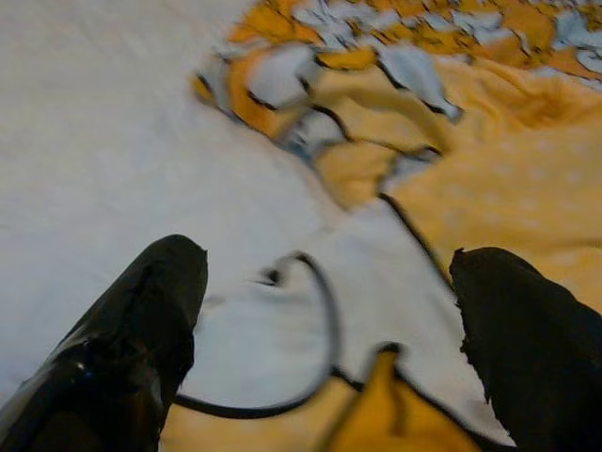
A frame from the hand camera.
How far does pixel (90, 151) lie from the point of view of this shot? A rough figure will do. 15 inches
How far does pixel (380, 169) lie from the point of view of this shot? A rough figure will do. 13 inches
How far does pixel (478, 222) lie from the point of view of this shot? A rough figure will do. 10 inches
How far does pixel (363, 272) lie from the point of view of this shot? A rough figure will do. 10 inches
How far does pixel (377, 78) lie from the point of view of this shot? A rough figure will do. 13 inches
